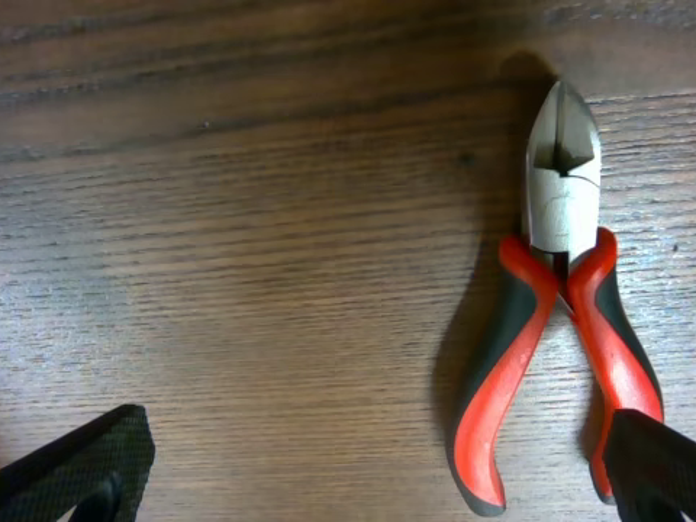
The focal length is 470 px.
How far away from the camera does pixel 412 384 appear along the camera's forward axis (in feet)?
0.391

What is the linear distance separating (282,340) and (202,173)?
0.044m

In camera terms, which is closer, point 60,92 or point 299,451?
point 60,92

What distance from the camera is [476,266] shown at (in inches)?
3.96

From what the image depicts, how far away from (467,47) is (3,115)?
0.088m

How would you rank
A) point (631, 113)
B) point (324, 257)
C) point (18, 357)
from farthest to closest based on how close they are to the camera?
point (18, 357)
point (324, 257)
point (631, 113)

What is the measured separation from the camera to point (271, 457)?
5.44 inches

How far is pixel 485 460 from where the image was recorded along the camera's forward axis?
113 mm

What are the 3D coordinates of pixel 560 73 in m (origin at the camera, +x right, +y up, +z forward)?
(0.037, 0.033, 0.080)

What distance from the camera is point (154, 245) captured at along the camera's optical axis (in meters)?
0.105

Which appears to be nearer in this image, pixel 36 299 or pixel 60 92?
pixel 60 92

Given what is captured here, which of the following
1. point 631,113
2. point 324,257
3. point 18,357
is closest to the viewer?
point 631,113

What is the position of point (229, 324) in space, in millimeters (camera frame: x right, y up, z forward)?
(-28, -15, 114)

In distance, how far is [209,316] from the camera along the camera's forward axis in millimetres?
114

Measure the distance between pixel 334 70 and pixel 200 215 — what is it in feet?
0.134

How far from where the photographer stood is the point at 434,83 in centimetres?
8.3

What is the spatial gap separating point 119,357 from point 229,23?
0.086 meters

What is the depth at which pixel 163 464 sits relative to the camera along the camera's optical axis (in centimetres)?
14.3

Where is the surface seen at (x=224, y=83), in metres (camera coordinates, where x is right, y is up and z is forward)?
(-0.022, 0.032, 0.086)

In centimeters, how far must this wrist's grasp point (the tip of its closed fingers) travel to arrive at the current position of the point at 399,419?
3.3

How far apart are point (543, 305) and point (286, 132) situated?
0.060 m

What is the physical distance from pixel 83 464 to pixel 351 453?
0.075m

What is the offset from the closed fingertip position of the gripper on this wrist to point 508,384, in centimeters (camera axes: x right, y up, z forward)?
(2.9, 0.8, 0.5)

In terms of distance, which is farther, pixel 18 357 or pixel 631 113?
pixel 18 357

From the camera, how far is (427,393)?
12.0 cm

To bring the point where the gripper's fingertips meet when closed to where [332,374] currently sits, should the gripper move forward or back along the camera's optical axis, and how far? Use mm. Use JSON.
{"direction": "forward", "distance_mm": 25}

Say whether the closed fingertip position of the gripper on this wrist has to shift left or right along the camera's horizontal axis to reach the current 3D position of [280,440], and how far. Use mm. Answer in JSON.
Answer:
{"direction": "left", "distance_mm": 25}
